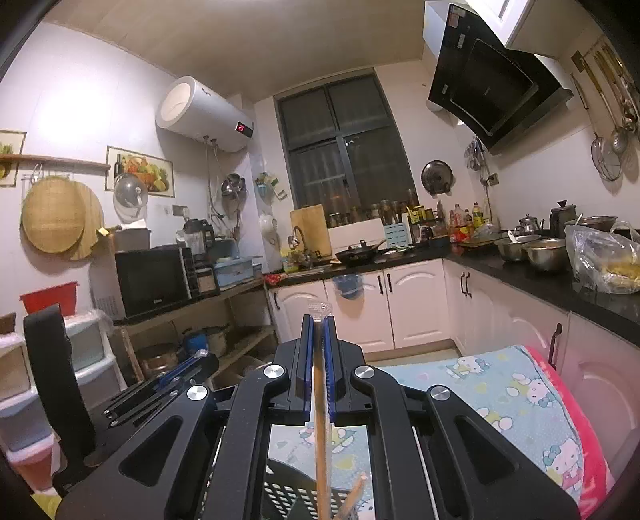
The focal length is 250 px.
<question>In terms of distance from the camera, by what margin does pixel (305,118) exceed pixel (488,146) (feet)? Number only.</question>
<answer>3.8</answer>
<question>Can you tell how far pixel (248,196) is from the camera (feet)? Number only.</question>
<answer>6.8</answer>
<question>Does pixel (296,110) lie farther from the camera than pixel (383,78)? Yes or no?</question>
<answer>Yes.</answer>
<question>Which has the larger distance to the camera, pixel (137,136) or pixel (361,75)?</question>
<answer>pixel (361,75)</answer>
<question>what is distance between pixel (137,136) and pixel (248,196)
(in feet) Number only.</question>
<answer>3.7</answer>
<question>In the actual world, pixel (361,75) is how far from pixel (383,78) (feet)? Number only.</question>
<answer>0.8</answer>
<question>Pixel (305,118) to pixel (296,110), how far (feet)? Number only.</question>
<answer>0.5</answer>
